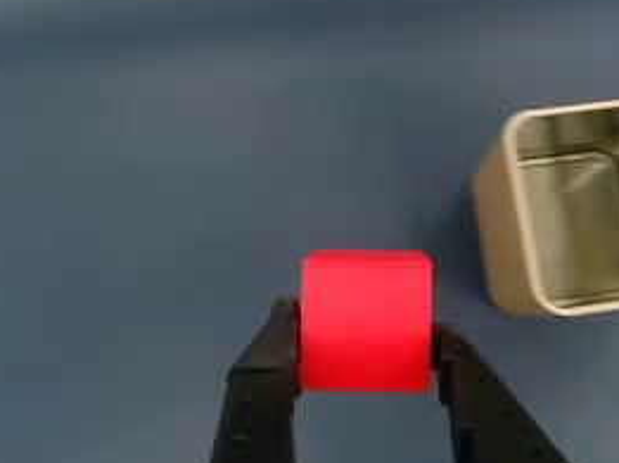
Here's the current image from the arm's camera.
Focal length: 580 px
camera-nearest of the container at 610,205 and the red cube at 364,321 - The red cube
